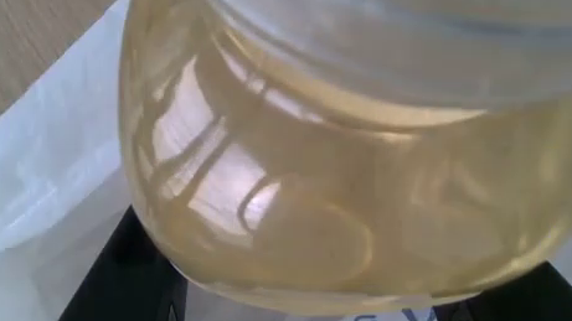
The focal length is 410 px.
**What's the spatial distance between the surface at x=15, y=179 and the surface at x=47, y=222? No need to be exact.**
2 centimetres

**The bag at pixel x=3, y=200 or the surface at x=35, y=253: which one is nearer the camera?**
the bag at pixel x=3, y=200

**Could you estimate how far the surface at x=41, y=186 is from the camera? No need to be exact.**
14 centimetres

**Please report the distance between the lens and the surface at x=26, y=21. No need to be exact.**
31 centimetres

